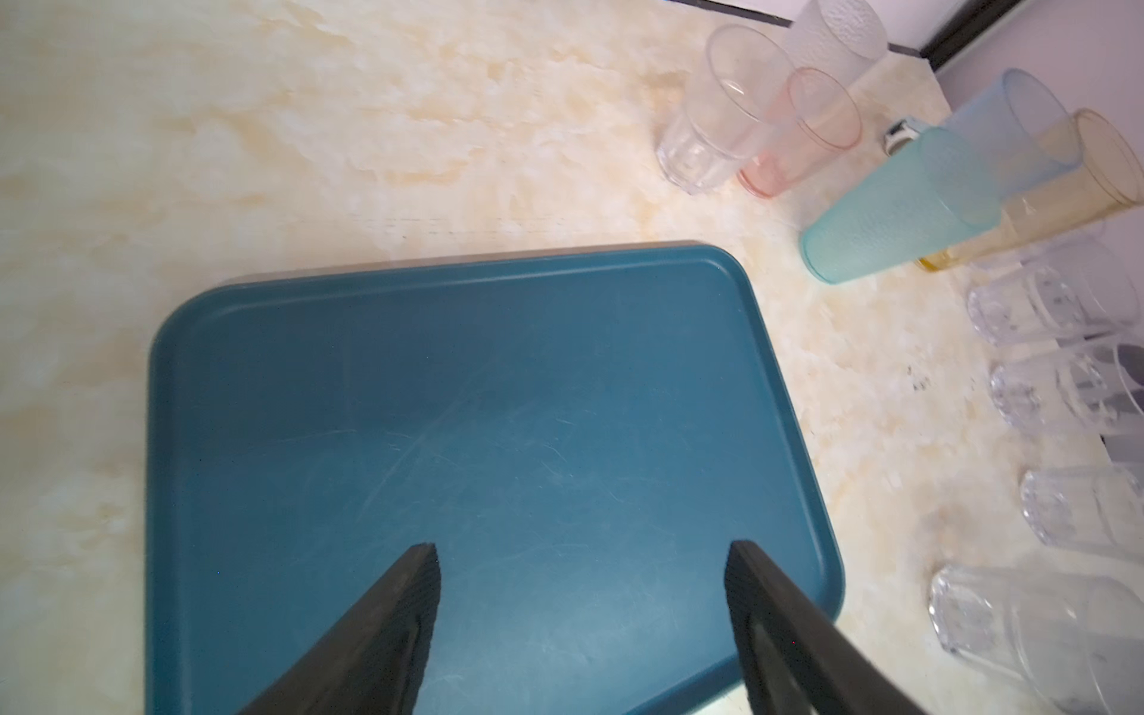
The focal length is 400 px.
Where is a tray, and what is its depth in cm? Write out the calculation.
Pixel: (542, 415)
Opposite edges: (147, 498), (813, 474)
Apparent size = sqrt((813 - 147)^2 + (498 - 474)^2) = 666 px
Physical size ≈ 39.2 cm
Depth = focal length * physical size / apparent size = 400 * 39.2 / 666 = 23.5 cm
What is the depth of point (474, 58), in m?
0.322
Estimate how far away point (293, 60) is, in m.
0.274
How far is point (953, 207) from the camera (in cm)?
27.9
